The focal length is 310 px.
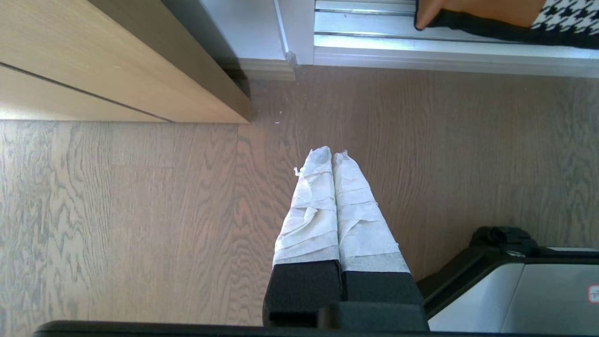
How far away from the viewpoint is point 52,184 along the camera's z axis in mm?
636

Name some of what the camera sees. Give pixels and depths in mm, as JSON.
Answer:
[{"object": "light wooden door", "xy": [117, 61], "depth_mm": 270}]

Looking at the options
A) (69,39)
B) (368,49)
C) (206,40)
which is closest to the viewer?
(69,39)

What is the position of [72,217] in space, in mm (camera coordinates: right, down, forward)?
(-482, 98, 636)

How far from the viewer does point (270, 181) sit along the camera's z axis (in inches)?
24.58

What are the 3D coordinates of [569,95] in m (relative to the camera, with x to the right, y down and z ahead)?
(0.540, -0.151, 0.609)

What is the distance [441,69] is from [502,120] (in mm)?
161

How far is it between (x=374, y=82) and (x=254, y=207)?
1.157 ft

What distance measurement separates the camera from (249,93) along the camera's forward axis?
0.623 meters

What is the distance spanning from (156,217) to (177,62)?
43.7cm

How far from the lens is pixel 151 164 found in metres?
0.629

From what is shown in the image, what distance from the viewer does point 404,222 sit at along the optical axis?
0.619m

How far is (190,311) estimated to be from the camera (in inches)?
24.78

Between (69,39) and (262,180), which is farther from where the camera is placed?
(262,180)

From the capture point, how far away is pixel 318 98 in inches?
24.46

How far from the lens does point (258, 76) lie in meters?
0.610

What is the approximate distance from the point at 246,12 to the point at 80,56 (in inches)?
8.46

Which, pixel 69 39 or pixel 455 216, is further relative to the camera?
pixel 455 216
